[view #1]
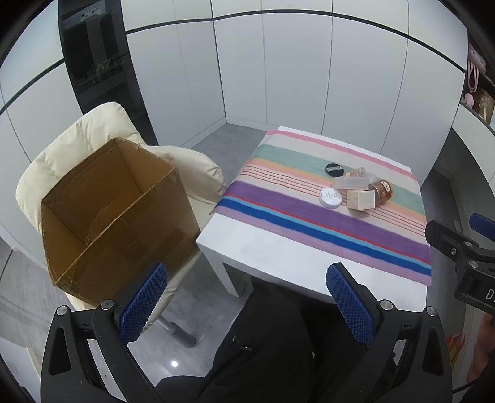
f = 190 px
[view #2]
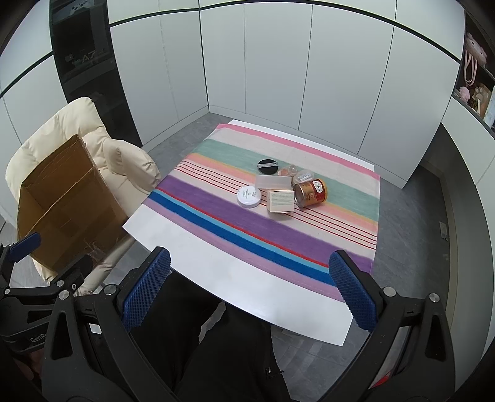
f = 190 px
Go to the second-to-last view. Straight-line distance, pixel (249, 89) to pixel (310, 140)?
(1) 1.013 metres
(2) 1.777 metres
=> 1
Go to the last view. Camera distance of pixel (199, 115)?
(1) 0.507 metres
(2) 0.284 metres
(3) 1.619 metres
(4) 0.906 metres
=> 3
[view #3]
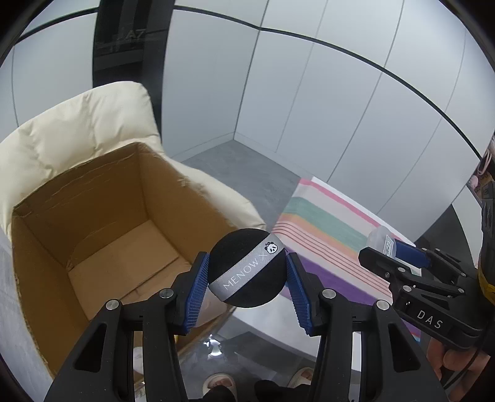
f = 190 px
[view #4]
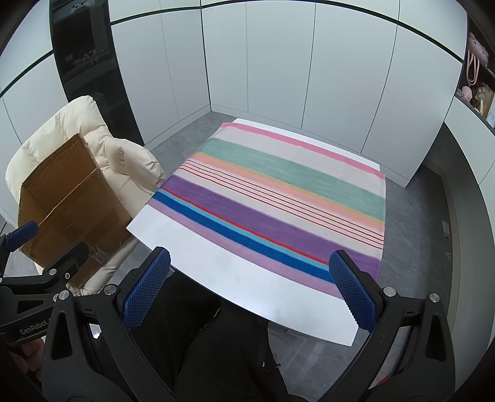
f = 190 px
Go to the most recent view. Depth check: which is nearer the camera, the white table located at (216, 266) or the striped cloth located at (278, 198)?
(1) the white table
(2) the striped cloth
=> 1
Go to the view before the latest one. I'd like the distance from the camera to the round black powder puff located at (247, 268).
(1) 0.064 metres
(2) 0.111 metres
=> 2
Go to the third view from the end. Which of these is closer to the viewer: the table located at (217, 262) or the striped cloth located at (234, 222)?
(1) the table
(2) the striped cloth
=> 1
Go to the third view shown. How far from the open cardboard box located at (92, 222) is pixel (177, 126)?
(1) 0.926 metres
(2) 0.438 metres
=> 1
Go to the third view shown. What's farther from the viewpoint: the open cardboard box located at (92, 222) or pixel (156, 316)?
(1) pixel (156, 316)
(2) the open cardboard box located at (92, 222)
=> 2
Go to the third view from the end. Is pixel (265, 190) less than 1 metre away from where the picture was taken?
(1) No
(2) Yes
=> 2
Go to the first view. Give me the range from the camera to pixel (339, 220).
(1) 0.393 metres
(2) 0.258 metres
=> 1
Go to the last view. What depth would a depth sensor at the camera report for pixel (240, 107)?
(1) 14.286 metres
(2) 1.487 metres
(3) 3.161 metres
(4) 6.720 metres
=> 2
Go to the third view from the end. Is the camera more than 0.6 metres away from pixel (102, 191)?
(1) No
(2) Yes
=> 1
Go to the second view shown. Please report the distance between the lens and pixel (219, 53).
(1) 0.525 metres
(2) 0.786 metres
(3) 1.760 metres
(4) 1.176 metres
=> 4
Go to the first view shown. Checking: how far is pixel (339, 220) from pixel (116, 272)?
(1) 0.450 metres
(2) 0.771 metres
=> 1
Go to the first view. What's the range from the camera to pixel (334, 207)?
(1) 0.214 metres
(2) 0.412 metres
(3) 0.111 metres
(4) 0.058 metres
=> 2
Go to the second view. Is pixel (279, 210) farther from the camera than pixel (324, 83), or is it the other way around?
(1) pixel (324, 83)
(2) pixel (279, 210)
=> 1
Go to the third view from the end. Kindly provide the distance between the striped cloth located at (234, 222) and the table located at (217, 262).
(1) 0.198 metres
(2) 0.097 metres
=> 2
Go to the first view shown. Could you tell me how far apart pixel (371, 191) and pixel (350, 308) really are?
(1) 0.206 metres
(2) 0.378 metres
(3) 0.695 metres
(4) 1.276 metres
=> 2
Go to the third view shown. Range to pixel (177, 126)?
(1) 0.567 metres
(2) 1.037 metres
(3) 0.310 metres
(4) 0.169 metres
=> 2
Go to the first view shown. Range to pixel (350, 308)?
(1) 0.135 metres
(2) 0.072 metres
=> 2
